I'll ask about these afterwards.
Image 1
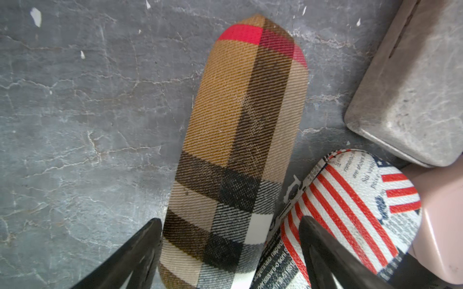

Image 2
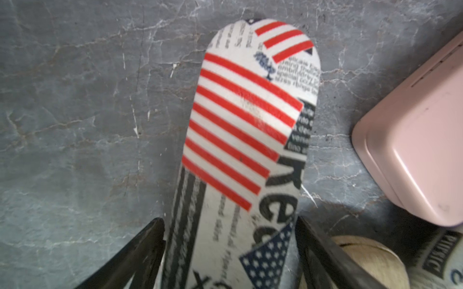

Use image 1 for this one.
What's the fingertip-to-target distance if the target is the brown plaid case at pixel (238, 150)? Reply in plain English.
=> roughly 1.9 in
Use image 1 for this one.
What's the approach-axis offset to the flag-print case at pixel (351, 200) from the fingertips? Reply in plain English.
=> 0.2 in more.
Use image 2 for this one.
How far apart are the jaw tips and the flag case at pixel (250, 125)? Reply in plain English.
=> It's 2.5 in.
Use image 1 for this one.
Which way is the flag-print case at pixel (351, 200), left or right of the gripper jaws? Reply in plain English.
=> The answer is right.
